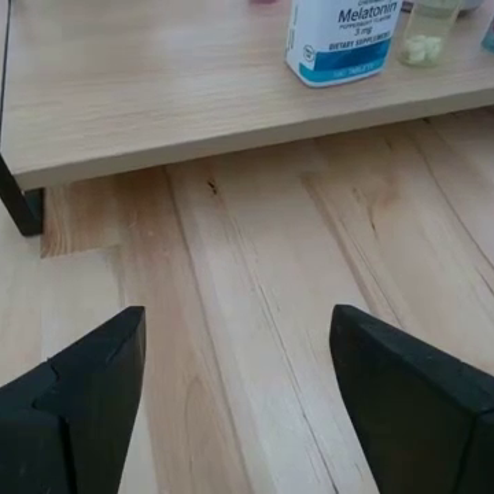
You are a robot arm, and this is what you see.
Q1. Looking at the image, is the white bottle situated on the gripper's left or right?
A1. right

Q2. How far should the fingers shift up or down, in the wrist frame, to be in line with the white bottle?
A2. up by 7.9 centimetres

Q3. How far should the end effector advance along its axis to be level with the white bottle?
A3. 14.5 centimetres

